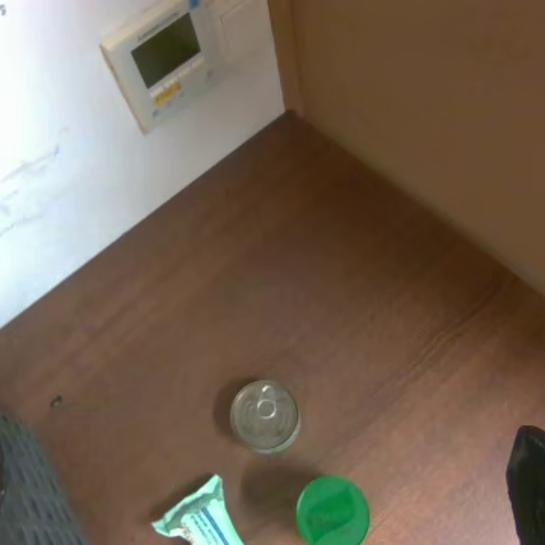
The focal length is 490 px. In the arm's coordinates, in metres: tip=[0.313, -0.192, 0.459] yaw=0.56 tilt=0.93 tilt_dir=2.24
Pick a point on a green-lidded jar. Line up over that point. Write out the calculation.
Green-lidded jar: at (333, 520)
Going straight down, the gripper lands at: (323, 517)
Error right in the picture ≈ 0.009 m
Error up in the picture ≈ -0.002 m
Picture right, in the arm's axes = (cos(yaw), sin(yaw)) = (cos(0.56), sin(0.56)) = (0.847, 0.531)
Picture up, in the arm's axes = (-sin(yaw), cos(yaw)) = (-0.531, 0.847)
Move = error right × picture right + error up × picture up = 0.009 × (0.847, 0.531) + (-0.002) × (-0.531, 0.847) = (0.009, 0.003) m
Target = tip + move = (0.313, -0.192) + (0.009, 0.003) = (0.322, -0.189) m
Distance to move = √(0.009² + 0.003²) = 0.009 m
Lined up already (within 0.02 m)? 0.009 < 0.02, so yes
